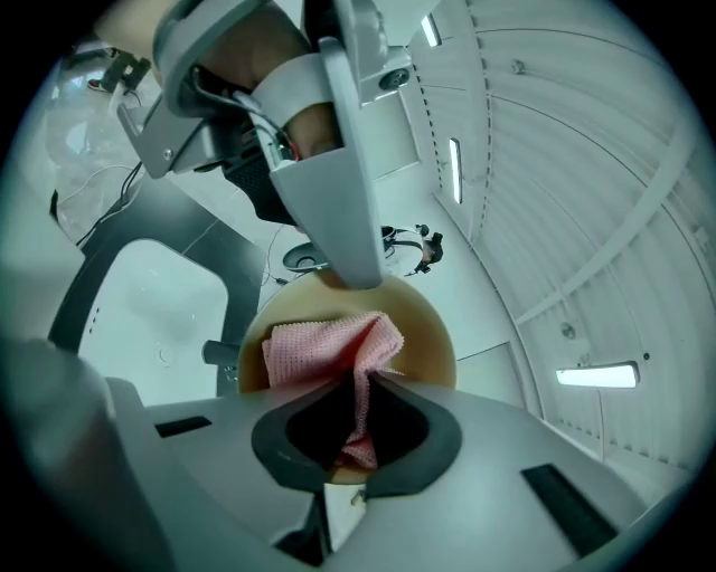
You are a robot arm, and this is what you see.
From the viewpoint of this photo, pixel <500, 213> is 202.4cm away.
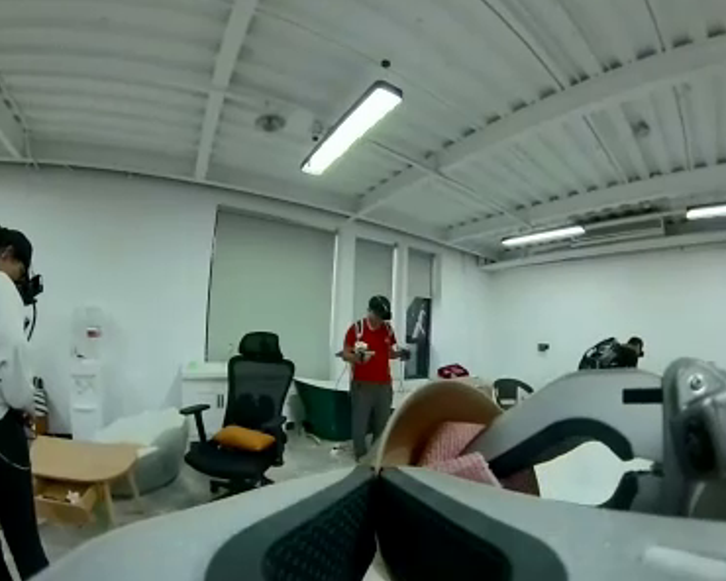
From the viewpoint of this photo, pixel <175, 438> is 184.2cm away.
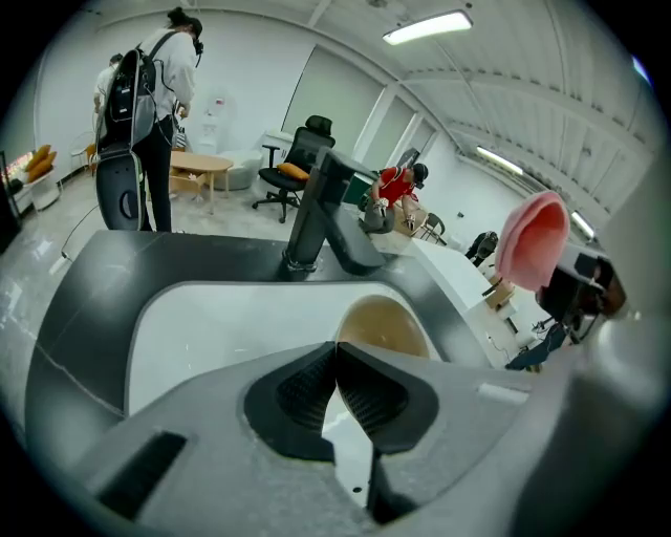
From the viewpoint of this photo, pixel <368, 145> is 279.9cm away.
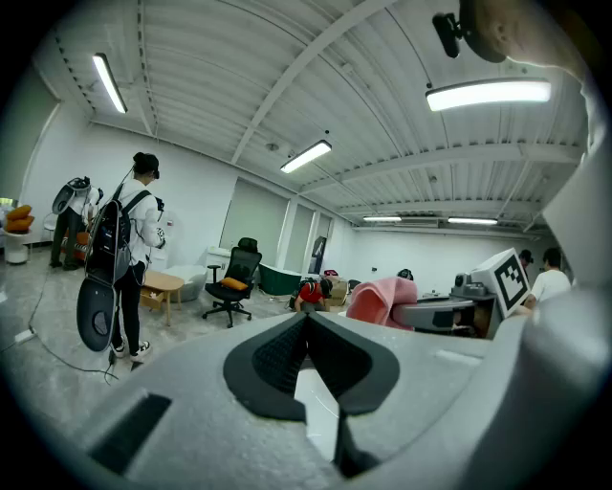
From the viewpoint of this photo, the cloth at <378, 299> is 14.7cm away.
